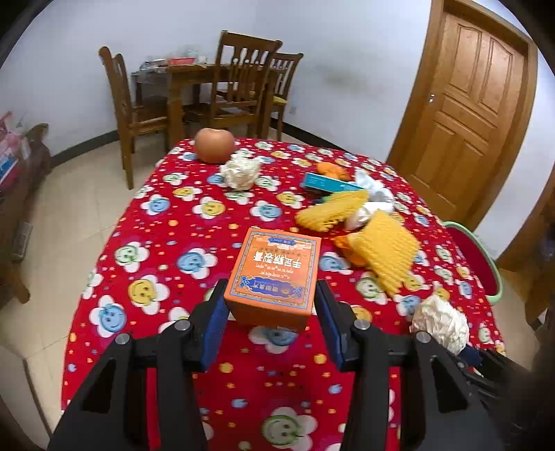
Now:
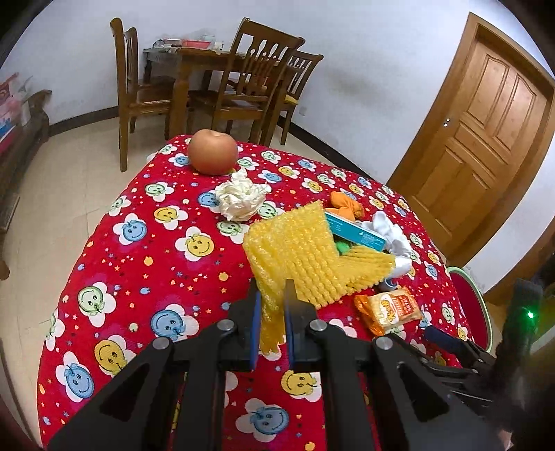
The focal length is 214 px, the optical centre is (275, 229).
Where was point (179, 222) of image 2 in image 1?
[195, 195]
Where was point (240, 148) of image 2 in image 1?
[237, 142]
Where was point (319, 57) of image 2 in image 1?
[300, 56]
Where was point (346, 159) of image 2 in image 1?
[341, 149]
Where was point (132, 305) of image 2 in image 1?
[161, 253]
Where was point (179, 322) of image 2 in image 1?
[200, 259]
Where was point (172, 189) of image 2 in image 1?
[185, 176]
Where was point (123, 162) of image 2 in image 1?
[129, 180]
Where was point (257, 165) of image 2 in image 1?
[253, 153]
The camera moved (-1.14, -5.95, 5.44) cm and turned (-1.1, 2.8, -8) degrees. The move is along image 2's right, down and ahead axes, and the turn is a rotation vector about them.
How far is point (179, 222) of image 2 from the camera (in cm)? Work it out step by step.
Match in image 1: (195, 195)
Lens distortion: too large to triangulate
Depth: about 21.5 cm
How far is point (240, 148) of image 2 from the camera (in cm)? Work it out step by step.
Match in image 1: (237, 142)
Lens distortion: too large to triangulate
Depth: about 37.6 cm
